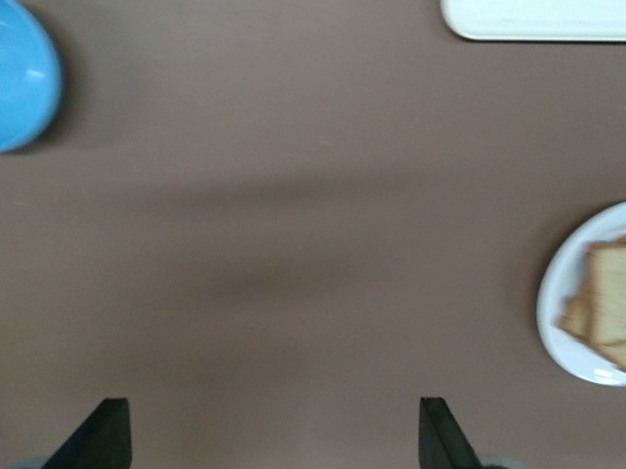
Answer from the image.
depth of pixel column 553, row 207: 53.3 centimetres.
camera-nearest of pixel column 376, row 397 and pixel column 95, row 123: Pixel column 95, row 123.
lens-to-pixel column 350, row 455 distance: 60.1 centimetres.
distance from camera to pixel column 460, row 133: 49.8 centimetres.
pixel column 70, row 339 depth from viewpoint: 52.0 centimetres.
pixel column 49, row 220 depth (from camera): 48.1 centimetres.
